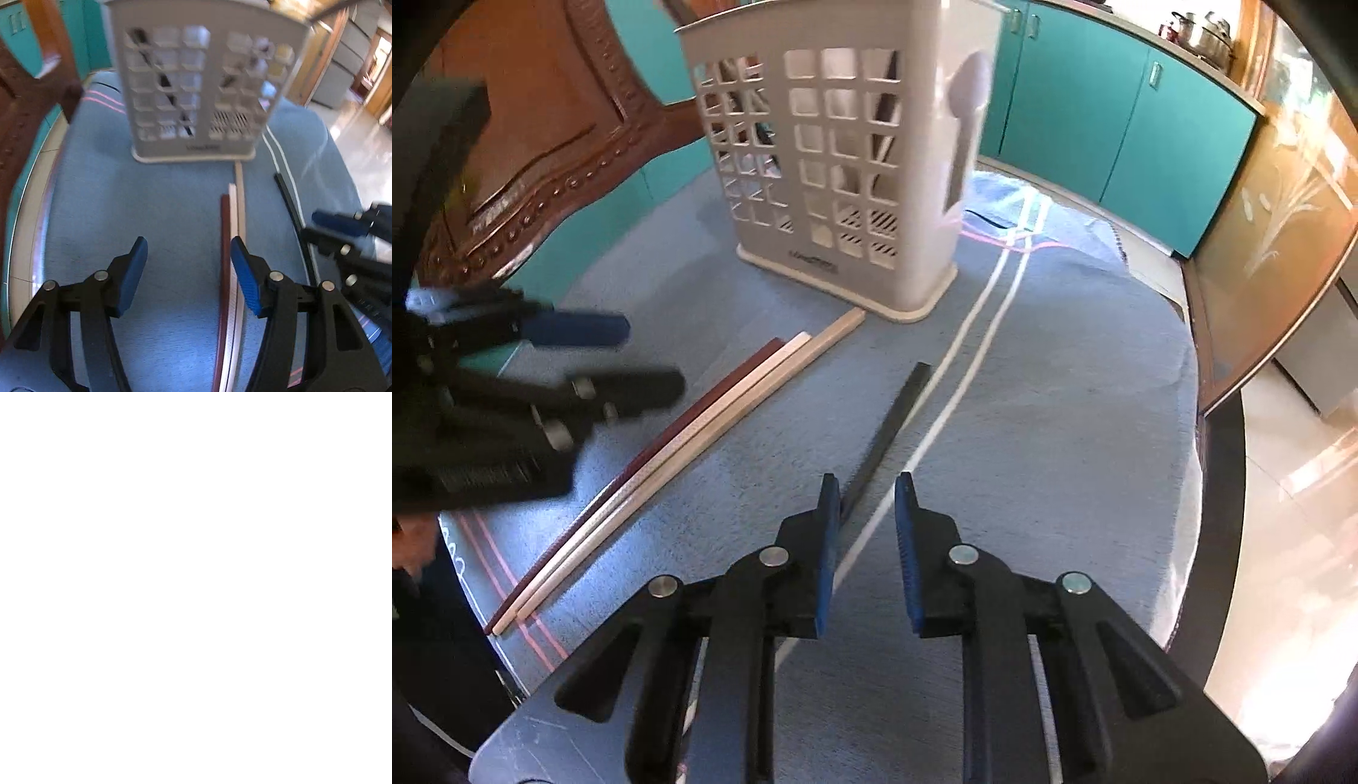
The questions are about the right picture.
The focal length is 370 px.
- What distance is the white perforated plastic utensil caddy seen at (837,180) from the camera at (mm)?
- About 144 millimeters.
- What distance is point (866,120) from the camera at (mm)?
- About 111 millimeters.
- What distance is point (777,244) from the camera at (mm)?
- About 195 millimeters.
